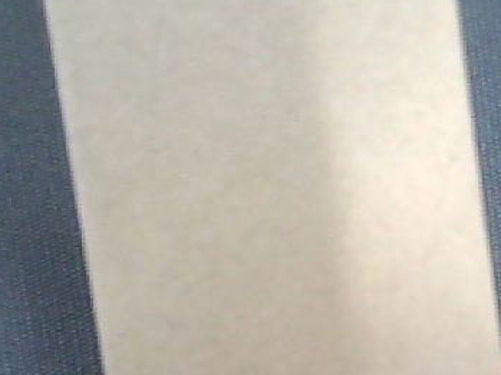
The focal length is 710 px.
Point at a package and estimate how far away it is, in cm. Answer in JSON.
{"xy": [286, 293], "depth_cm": 9.5}
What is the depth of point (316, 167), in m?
0.096
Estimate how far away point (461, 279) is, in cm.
9.8
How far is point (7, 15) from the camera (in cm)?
23.4
